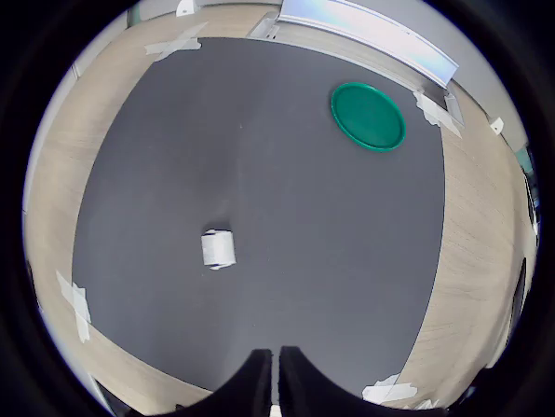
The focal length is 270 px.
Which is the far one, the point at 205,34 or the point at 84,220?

point at 205,34

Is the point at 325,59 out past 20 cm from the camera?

yes

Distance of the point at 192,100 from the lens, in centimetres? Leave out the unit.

23.2

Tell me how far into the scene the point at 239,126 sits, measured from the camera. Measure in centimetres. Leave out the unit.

22.9

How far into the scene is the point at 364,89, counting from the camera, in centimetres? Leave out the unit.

25.2

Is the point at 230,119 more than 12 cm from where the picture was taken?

yes

